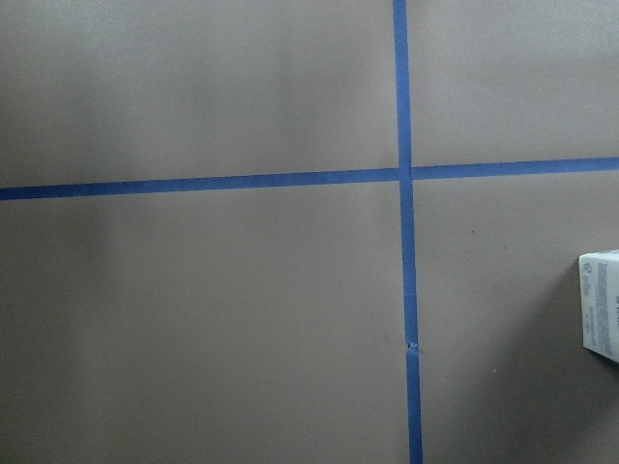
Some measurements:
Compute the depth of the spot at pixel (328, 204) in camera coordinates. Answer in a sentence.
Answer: The spot at pixel (328, 204) is at a depth of 34.7 cm.
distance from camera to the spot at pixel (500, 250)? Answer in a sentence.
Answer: The distance between the lens and the spot at pixel (500, 250) is 34.1 cm.
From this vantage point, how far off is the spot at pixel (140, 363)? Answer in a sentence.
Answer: The camera sees the spot at pixel (140, 363) at a depth of 35.8 cm.
